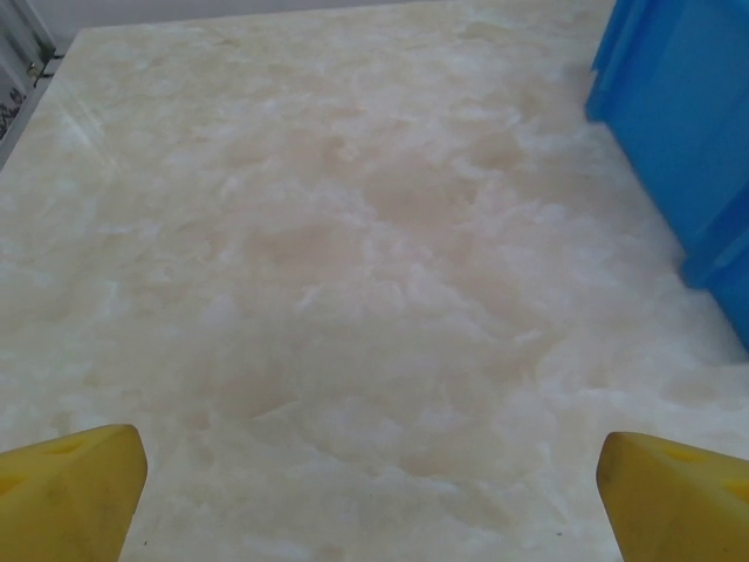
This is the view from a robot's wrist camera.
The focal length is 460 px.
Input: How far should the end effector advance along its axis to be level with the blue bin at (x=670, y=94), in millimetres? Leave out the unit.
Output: 198
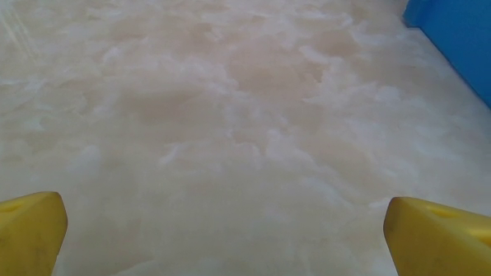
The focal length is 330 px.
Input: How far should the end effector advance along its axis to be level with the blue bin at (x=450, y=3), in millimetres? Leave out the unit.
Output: 179
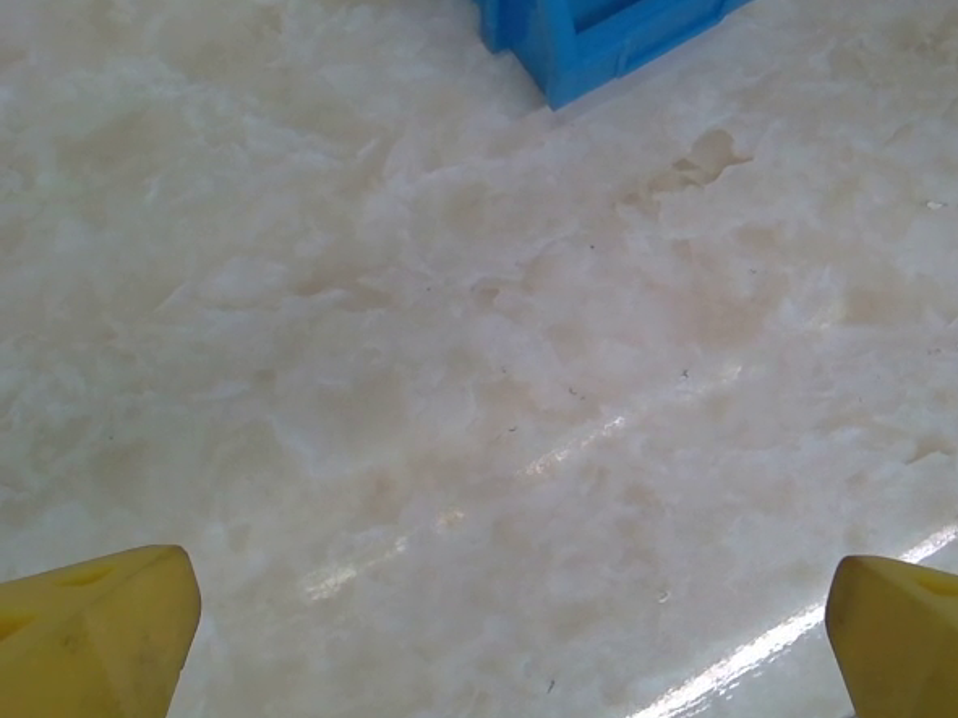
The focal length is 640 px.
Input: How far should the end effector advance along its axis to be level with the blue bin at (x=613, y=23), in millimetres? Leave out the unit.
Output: 283
